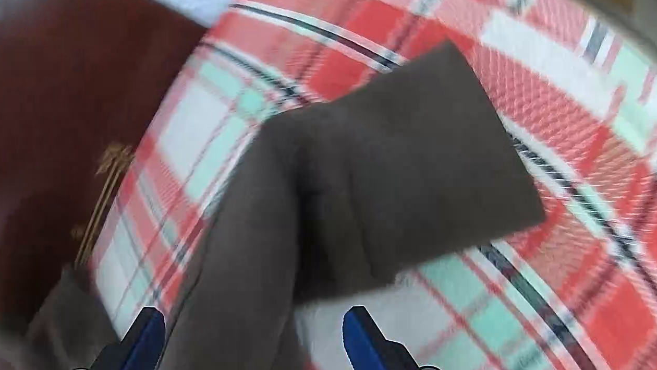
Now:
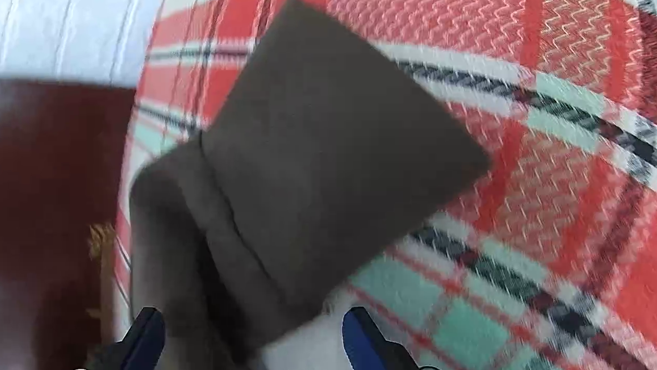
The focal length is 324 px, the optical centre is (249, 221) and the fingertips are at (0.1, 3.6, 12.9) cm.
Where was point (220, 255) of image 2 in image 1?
[328, 216]
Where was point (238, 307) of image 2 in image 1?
[329, 263]
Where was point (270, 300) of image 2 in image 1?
[360, 264]
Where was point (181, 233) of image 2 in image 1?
[292, 187]
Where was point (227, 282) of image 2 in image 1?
[327, 240]
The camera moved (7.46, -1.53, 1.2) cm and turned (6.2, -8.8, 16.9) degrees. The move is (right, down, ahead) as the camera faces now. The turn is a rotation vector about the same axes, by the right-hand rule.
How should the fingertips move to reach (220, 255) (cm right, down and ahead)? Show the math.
In image 1: (328, 216)
Lens distortion: small
Corrected for the turn = (328, 216) rotated by (-6.2, 8.8, -16.9) degrees = (383, 220)
Parallax in x = 383 - 220 = 163 px
Pixels from centre = 383 - 249 = 134 px
Depth = (focal length * move right - pixels from centre * move ahead) / parallax = (324 * 7.46 - 134 * 1.2) / 163 = (2417.04 - 160.8) / 163 = 2256.24 / 163 = 13.8 cm
Right of the camera = (x - centre x) * depth / focal length = (220 - 249) * 13.8 / 324 = -1.2 cm
Down from the camera = (y - centre y) * depth / focal length = (255 - 221) * 13.8 / 324 = 1.4 cm
From the fingertips = (right, down, depth) - fingertips = (-1.2, 1.4, 13.8) - (0.1, 3.6, 12.9) = (-1.3, -2.2, 0.9) cm
Between the fingers? no
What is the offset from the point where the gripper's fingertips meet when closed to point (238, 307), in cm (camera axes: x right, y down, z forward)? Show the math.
In image 1: (329, 263)
Lens distortion: small
Corrected for the turn = (329, 263) rotated by (-6.2, 8.8, -16.9) degrees = (400, 267)
Parallax in x = 400 - 238 = 162 px
Pixels from centre = 400 - 249 = 151 px
Depth = (focal length * move right - pixels from centre * move ahead) / parallax = (324 * 7.46 - 151 * 1.2) / 162 = (2417.04 - 181.2) / 162 = 2235.84 / 162 = 13.8 cm
Right of the camera = (x - centre x) * depth / focal length = (238 - 249) * 13.8 / 324 = -0.5 cm
Down from the camera = (y - centre y) * depth / focal length = (307 - 221) * 13.8 / 324 = 3.7 cm
From the fingertips = (right, down, depth) - fingertips = (-0.5, 3.7, 13.8) - (0.1, 3.6, 12.9) = (-0.6, 0.1, 0.9) cm
Between the fingers? maybe
